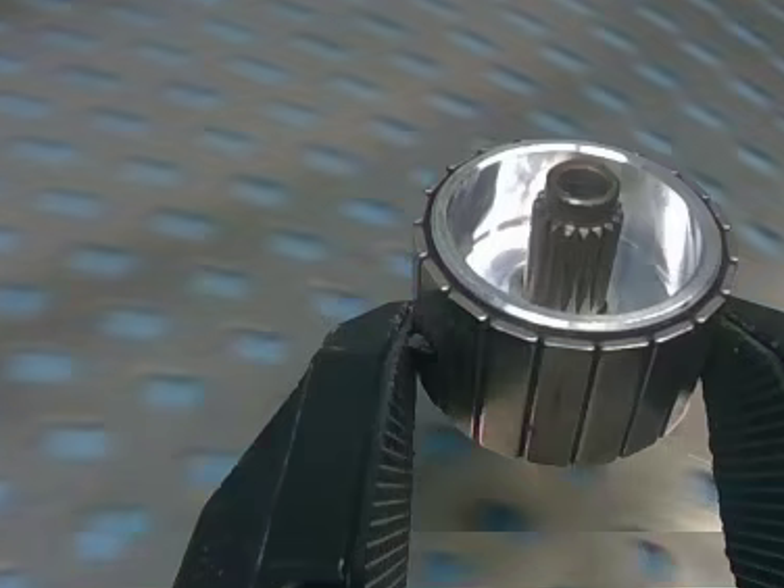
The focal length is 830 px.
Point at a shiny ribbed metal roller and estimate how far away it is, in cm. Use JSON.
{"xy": [576, 263], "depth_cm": 8.8}
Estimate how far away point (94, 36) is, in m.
0.191
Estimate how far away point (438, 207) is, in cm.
9.6
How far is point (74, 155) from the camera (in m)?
0.170
